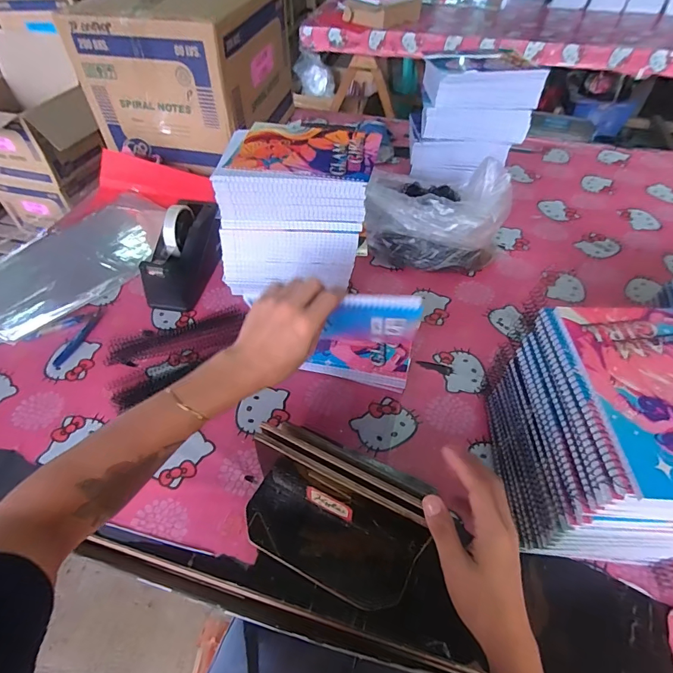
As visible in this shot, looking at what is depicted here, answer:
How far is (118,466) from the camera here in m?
0.345

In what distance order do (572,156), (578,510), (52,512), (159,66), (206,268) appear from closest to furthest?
(52,512) < (578,510) < (206,268) < (159,66) < (572,156)

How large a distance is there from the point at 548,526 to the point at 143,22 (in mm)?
1064

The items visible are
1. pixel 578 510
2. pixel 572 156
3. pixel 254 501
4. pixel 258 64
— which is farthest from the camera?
pixel 572 156

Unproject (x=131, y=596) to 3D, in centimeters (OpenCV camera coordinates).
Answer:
(-60.4, 77.0, 115.3)

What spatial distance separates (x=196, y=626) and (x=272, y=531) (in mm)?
965

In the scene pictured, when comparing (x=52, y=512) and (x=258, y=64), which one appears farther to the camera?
(x=258, y=64)

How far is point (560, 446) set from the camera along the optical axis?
38.3 cm

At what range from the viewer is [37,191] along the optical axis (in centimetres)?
201.5

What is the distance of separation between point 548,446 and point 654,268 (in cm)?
60.1

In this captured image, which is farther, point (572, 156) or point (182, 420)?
point (572, 156)

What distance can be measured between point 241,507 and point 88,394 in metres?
0.295

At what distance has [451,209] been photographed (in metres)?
0.700

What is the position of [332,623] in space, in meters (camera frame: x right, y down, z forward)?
(-0.003, 0.301, 0.412)

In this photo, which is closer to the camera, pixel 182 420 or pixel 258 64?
pixel 182 420

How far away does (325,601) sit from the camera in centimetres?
41.9

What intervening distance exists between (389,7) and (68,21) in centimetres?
163.8

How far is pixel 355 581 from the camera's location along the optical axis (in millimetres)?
430

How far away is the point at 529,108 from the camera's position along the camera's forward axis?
0.846 m

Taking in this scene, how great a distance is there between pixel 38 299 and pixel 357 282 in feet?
1.911

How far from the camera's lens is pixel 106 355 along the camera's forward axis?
0.632 m

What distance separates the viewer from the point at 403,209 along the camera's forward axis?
712 millimetres

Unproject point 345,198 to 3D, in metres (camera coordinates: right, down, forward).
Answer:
(0.012, -0.182, 0.556)
